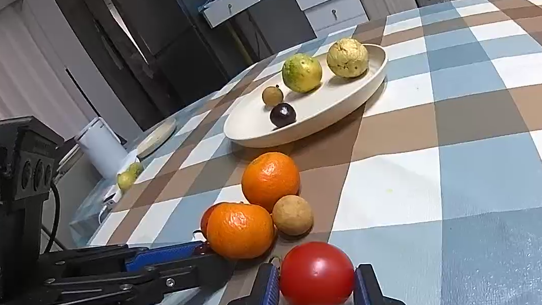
[request] Real dimensions only: which is smaller, the green-yellow fruit at [301, 71] or the pale yellow fruit at [293, 216]? Answer in JSON.
[reply] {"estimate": "pale yellow fruit"}
[request] To get the cream plate at [341, 103] to the red tomato at [315, 272], which way does it have to go in the frame: down or up? Answer in JSON.
[reply] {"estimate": "down"}
[request] To reach the pale yellow fruit at [293, 216] in this image, which way should the red tomato at [315, 272] go vertically? Answer in JSON.
[reply] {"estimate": "up"}
[request] The green-yellow fruit at [301, 71] is fixed. To meet it, should the red tomato at [315, 272] go farther from the camera or closer to the camera? Reply with one of those two words. Answer in JSON.
[reply] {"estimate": "farther"}
[request] Thinking about the green-yellow fruit at [301, 71], would the pale yellow fruit at [293, 216] need to go farther away from the camera or closer to the camera to end up in the same spot? Answer in JSON.
[reply] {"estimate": "farther"}
[request] Considering only the image's vertical axis, to reach the green-yellow fruit at [301, 71], which way does the red tomato at [315, 272] need to move? Answer in JSON.
[reply] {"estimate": "up"}
[request] The cream plate at [341, 103] stays put while the red tomato at [315, 272] is moved to it. Is that move closer to the camera or farther from the camera? Answer in JSON.
[reply] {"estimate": "farther"}
